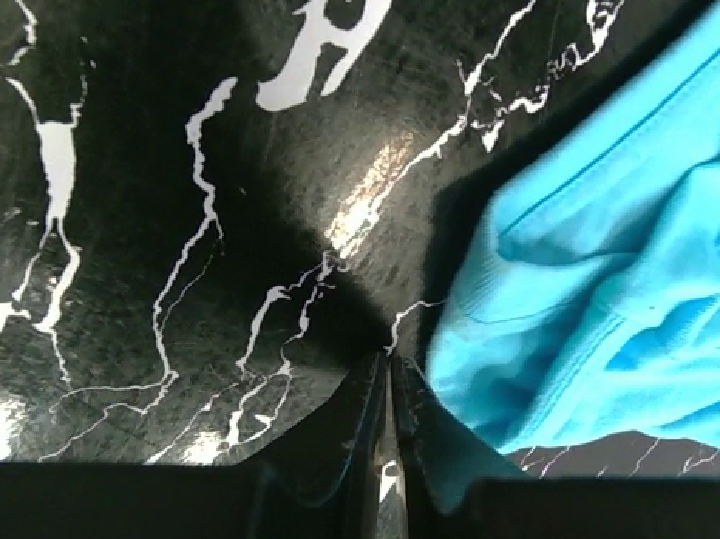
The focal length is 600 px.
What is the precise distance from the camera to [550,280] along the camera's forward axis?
144 millimetres

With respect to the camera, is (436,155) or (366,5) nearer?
(366,5)

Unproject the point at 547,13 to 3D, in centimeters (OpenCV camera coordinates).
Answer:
(3.6, -5.0, 11.6)

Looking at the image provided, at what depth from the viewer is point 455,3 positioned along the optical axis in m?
0.108

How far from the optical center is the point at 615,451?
8.90 inches

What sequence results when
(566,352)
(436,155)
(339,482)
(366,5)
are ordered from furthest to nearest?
(566,352)
(436,155)
(366,5)
(339,482)

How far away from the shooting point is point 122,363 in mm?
122

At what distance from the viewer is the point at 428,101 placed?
4.58 inches

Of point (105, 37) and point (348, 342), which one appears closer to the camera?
point (105, 37)

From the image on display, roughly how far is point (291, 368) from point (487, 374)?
0.055 metres

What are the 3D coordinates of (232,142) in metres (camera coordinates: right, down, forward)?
(-0.022, -0.022, 0.106)

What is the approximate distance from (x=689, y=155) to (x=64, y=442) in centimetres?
15.9

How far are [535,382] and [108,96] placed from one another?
12.7 centimetres

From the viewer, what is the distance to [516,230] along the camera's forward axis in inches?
5.47

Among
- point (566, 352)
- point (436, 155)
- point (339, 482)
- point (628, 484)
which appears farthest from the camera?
point (566, 352)

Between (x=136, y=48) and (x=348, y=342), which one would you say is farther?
(x=348, y=342)

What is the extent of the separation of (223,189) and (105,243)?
22 millimetres

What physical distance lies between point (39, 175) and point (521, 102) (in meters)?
0.091

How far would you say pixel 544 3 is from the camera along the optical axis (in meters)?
0.114

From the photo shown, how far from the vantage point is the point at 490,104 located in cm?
12.2

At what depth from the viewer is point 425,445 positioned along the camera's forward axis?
0.087 m

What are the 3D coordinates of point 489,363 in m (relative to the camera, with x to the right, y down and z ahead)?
(0.035, 0.025, 0.159)
